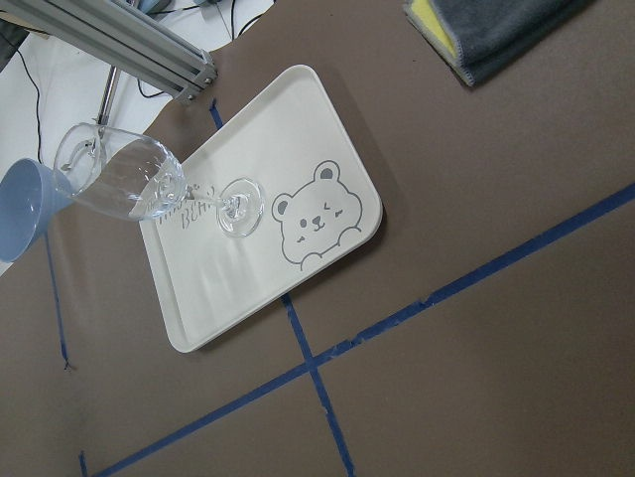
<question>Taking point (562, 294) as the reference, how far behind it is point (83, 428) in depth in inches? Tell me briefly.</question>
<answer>Approximately 11 inches.</answer>
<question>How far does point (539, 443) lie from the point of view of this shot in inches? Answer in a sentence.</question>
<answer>It's about 13 inches away.</answer>
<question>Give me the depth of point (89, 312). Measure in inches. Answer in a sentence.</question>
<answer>It's 26 inches away.</answer>
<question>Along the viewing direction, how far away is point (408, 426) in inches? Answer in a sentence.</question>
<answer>Point (408, 426) sits about 15 inches away.</answer>
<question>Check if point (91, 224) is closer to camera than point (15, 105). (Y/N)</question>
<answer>Y</answer>
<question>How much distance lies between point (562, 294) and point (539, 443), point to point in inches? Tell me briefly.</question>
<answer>Roughly 4 inches in a straight line.</answer>
